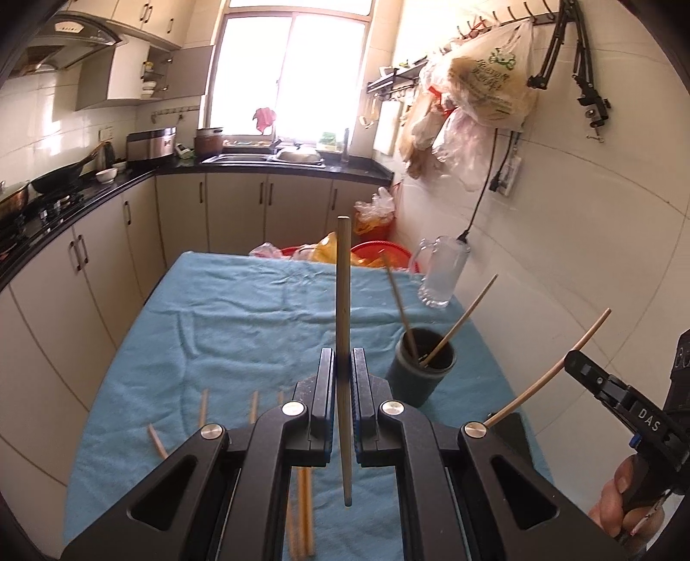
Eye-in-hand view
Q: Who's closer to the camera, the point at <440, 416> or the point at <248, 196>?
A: The point at <440, 416>.
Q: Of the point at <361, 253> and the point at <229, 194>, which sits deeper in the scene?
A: The point at <229, 194>.
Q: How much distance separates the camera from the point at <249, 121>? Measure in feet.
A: 5.4ft.
